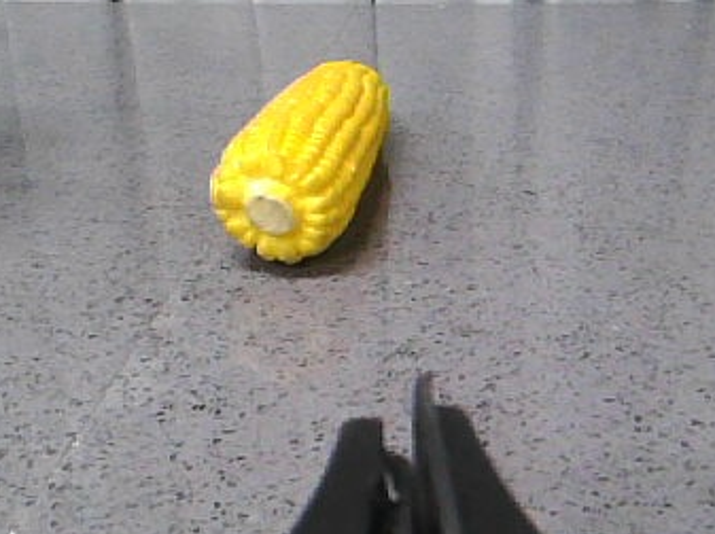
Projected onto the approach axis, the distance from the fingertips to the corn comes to 240 mm.
